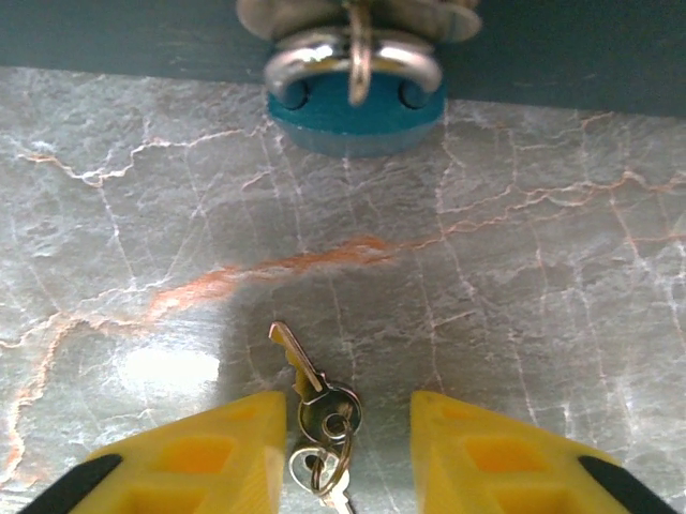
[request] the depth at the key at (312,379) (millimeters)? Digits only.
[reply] 91
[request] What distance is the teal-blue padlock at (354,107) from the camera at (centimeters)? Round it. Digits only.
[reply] 6
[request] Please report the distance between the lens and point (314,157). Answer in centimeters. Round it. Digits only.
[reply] 8
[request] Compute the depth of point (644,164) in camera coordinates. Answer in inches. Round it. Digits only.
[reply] 3
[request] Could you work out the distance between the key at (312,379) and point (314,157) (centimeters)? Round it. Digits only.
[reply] 5
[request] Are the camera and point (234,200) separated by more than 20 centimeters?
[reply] no
